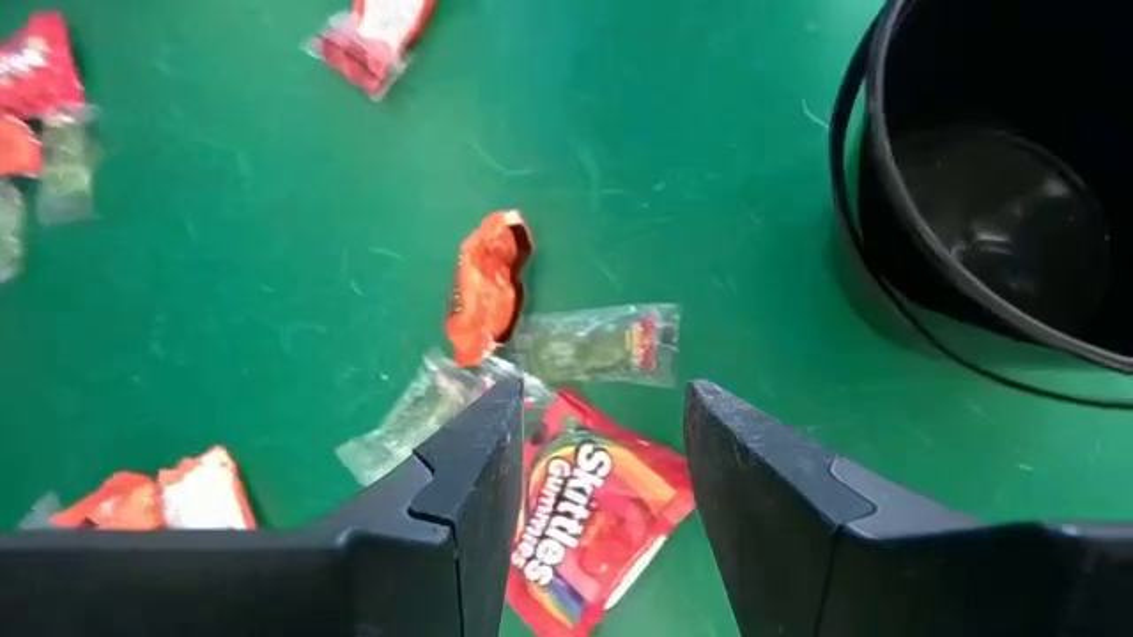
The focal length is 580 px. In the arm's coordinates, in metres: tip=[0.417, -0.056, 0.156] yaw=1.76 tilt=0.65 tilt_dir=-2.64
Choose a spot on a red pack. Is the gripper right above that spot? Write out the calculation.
Red pack: pixel (608, 498)
Where the gripper would land: (670, 442)
Offset right in the image ≈ -0.027 m
Offset up in the image ≈ -0.023 m
Image right, in the arm's axes = (cos(yaw), sin(yaw)) = (cos(1.76), sin(1.76)) = (-0.188, 0.982)
Image up, in the arm's axes = (-sin(yaw), cos(yaw)) = (-0.982, -0.188)
Move = offset right × image right + offset up × image up = -0.027 × (-0.188, 0.982) + (-0.023) × (-0.982, -0.188) = (0.028, -0.022) m
Goal = tip + move = (0.417, -0.056) + (0.028, -0.022) = (0.445, -0.078) m
Distance to move = √(0.028² + (-0.022)²) = 0.036 m
Lined up (within 0.02 m)? 0.036 ≥ 0.02, so no
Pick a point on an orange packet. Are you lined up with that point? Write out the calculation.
Orange packet: pixel (485, 301)
Where the gripper would land: (670, 442)
Offset right in the image ≈ -0.080 m
Offset up in the image ≈ 0.063 m
Image right, in the arm's axes = (cos(yaw), sin(yaw)) = (cos(1.76), sin(1.76)) = (-0.188, 0.982)
Image up, in the arm's axes = (-sin(yaw), cos(yaw)) = (-0.982, -0.188)
Move = offset right × image right + offset up × image up = -0.080 × (-0.188, 0.982) + 0.063 × (-0.982, -0.188) = (-0.047, -0.090) m
Goal = tip + move = (0.417, -0.056) + (-0.047, -0.090) = (0.370, -0.146) m
Distance to move = √((-0.047)² + (-0.090)²) = 0.102 m
Lined up (within 0.02 m)? 0.102 ≥ 0.02, so no
